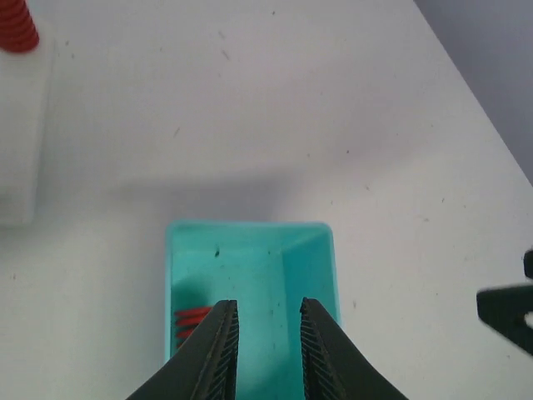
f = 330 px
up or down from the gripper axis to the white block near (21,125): Up.
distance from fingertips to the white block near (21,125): 9.1 inches.
